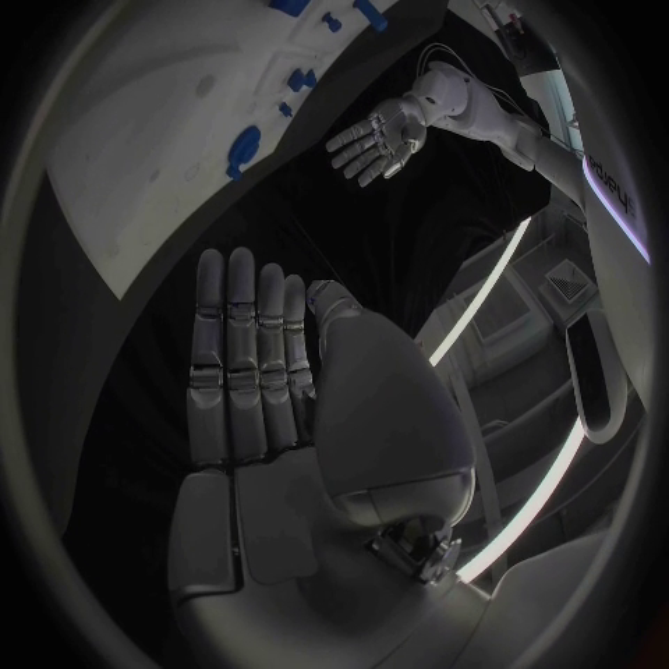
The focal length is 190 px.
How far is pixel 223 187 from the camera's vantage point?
0.887 feet

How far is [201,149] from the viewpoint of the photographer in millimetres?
139

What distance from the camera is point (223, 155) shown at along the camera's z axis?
191 millimetres

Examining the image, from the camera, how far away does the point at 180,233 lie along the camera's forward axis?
235 mm

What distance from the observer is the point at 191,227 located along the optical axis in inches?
10.42

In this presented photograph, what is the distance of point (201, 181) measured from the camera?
0.190m

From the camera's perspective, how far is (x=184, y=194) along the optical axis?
173 mm

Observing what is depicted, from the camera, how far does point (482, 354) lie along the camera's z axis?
1831mm

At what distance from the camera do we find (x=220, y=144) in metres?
0.165
